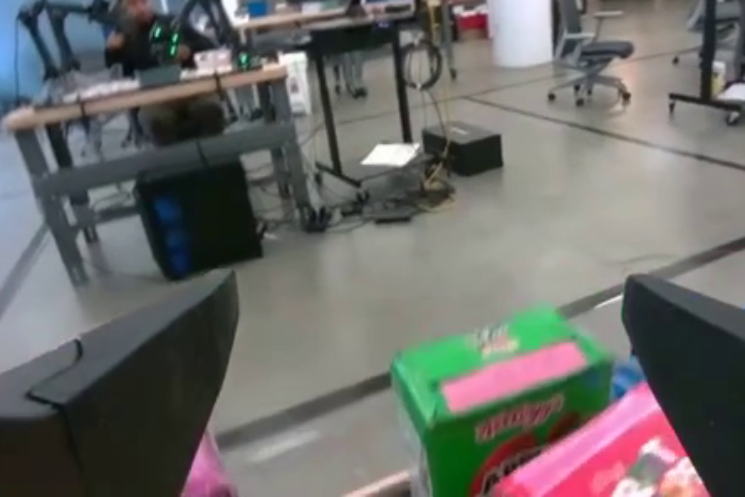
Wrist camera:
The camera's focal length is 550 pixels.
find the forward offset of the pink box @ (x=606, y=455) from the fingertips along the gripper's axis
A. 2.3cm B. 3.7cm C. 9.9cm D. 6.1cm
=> A.
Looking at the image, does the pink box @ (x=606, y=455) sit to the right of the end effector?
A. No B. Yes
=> B.
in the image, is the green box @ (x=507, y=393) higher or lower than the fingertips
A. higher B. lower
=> B.
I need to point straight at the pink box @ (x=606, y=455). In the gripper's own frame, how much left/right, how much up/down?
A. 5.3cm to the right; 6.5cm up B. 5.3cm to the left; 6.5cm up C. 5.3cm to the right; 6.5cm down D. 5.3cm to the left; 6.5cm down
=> C.
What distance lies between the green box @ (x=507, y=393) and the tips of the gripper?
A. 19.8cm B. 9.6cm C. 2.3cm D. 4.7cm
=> B.
